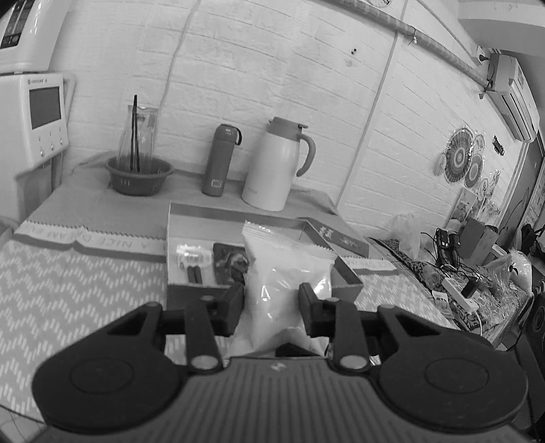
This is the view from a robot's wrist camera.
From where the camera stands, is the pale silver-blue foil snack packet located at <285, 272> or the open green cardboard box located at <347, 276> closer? pale silver-blue foil snack packet
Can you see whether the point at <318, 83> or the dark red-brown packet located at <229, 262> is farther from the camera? point at <318, 83>
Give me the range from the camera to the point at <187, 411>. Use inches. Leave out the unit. 1.6
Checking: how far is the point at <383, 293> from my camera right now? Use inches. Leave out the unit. 19.2
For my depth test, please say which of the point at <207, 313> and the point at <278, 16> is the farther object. point at <278, 16>
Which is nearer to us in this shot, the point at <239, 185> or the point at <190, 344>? point at <190, 344>
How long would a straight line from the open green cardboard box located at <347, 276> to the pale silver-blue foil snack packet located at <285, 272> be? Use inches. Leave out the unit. 10.3
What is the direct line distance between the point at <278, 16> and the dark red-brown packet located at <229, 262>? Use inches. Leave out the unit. 27.2
